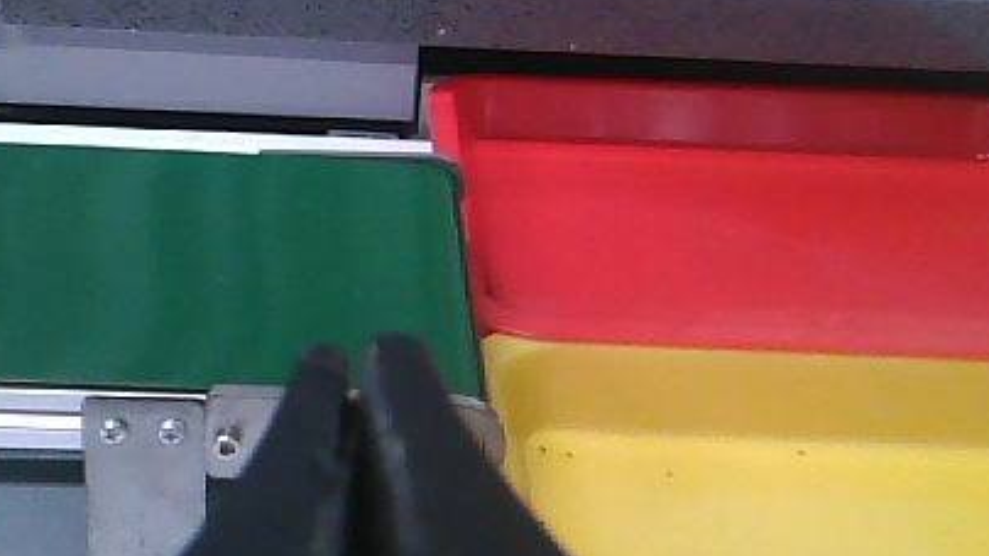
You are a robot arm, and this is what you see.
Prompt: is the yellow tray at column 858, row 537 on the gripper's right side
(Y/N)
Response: Y

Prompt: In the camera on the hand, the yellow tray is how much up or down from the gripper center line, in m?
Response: down: 0.188

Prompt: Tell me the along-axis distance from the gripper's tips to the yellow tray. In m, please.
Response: 0.211

